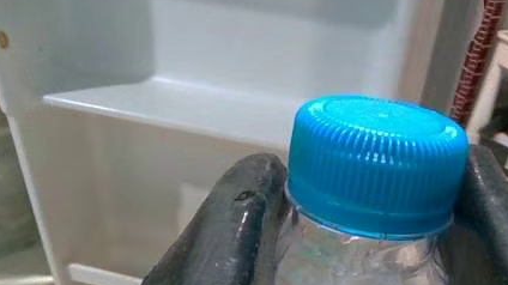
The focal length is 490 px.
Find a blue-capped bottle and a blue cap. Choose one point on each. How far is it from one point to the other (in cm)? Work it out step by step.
Blue-capped bottle: pixel (381, 212), depth ≈ 7.5 cm
Blue cap: pixel (375, 164), depth ≈ 7.3 cm
Difference across the image ≈ 0.8 cm
Depth difference = 7.5 − 7.3 = 0.2 cm
Distance = √(difference across the image² + depth difference²) = √(0.8² + 0.2²) = 0.8 cm
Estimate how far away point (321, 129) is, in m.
0.077
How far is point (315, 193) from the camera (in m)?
0.078
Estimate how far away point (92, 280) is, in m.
0.568
